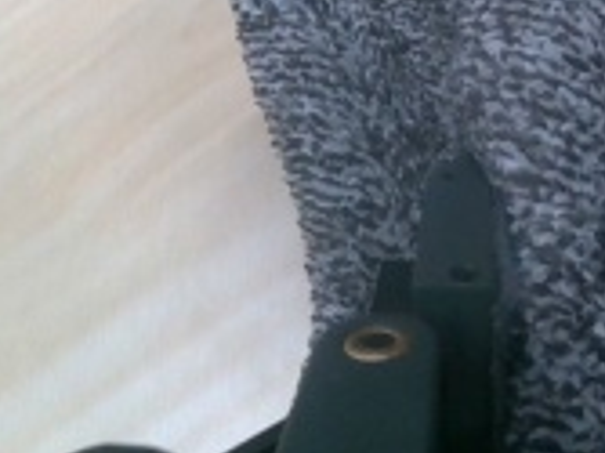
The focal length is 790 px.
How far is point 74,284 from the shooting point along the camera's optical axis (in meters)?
0.18

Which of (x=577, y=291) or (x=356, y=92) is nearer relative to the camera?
(x=577, y=291)

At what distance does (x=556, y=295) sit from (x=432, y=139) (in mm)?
26

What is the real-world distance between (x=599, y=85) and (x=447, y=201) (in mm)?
19

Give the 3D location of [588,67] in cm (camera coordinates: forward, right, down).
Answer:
(7.3, 2.8, -1.6)

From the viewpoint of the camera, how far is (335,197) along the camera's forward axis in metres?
0.10

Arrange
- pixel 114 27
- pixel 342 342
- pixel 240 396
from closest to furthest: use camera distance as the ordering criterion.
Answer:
pixel 342 342 < pixel 240 396 < pixel 114 27

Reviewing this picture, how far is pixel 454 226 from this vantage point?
0.244 ft

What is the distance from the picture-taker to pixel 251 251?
171mm

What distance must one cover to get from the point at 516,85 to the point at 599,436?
0.113 feet

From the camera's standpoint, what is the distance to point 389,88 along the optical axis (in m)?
0.09

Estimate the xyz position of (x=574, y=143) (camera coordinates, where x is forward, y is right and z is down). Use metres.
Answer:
(0.072, 0.026, -0.008)

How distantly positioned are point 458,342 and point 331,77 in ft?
0.13

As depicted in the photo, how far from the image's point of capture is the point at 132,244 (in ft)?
0.58

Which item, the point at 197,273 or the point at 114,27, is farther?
the point at 114,27

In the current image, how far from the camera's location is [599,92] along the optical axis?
0.239 feet

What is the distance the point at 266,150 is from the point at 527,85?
0.11m

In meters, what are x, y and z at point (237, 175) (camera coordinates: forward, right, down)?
(0.176, -0.013, -0.011)

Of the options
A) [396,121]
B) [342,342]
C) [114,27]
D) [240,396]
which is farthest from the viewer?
[114,27]

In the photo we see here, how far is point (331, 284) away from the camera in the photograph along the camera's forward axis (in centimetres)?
9.7

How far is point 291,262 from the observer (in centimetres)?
16.8
